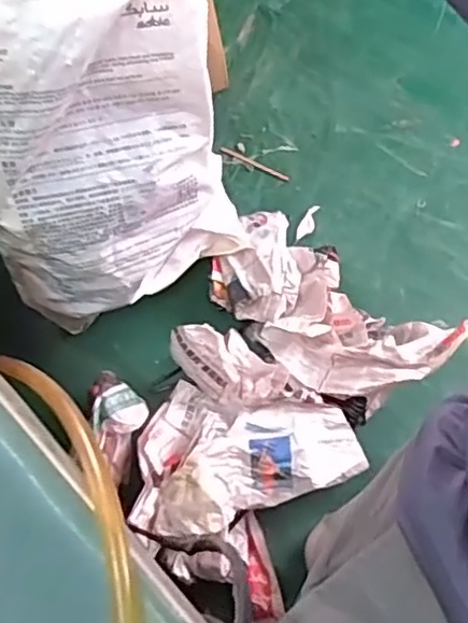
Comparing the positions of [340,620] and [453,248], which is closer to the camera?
[340,620]

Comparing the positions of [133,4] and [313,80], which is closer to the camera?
[133,4]

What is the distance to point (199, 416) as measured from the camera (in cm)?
109.7

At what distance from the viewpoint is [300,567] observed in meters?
1.03

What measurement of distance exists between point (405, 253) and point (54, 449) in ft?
3.10

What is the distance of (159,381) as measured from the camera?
3.695ft

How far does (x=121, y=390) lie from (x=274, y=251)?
0.34 m

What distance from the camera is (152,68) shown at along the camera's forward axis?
765 millimetres

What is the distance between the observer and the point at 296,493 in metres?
1.00

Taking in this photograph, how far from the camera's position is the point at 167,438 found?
105.1cm

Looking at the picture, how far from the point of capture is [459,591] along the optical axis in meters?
0.40

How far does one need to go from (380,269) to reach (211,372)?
14.87 inches

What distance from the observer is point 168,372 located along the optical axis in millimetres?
1132

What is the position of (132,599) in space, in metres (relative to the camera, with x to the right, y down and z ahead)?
(-0.049, 0.139, 0.335)

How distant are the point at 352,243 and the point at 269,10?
1.999 ft

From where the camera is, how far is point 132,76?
0.77m

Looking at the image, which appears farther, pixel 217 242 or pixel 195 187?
pixel 217 242

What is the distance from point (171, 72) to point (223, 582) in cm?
71.0

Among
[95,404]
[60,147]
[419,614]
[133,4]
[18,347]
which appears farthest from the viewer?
[18,347]

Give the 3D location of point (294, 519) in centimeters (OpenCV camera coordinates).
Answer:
(9.5, 32.2, 105.2)

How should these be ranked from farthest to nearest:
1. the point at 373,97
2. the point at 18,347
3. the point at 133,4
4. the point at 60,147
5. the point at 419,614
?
the point at 373,97 → the point at 18,347 → the point at 60,147 → the point at 133,4 → the point at 419,614

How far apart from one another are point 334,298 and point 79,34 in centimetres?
64.1

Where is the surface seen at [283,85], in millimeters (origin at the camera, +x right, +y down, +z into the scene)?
(107, -490, 1346)
